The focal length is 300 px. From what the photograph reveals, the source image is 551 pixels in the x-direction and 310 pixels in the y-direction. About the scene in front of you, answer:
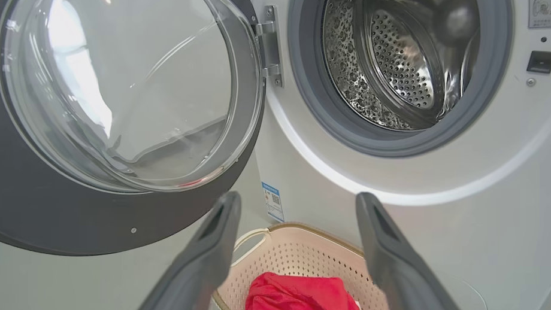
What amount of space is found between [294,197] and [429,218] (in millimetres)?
290

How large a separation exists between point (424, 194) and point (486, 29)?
0.753 feet

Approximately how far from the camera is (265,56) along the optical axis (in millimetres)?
547

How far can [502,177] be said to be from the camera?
35.0 cm

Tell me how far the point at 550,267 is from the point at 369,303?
0.882 ft

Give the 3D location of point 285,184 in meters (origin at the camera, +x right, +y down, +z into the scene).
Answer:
(0.021, 0.067, 0.654)

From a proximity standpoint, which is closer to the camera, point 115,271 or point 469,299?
point 469,299

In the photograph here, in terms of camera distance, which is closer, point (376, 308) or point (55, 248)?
point (55, 248)

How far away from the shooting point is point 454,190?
40.9cm

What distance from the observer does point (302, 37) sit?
1.731 ft

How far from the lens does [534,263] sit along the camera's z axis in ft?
1.165

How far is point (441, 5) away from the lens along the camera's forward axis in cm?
68.6

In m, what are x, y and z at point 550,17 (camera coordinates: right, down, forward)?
(0.272, -0.137, 0.288)

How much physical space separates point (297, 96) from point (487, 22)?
0.994 ft

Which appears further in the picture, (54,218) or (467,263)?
(467,263)

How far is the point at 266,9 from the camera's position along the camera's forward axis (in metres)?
0.550

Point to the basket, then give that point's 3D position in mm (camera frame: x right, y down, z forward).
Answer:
(287, 240), at (23, 174, 579)

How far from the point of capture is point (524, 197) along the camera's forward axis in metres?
0.339
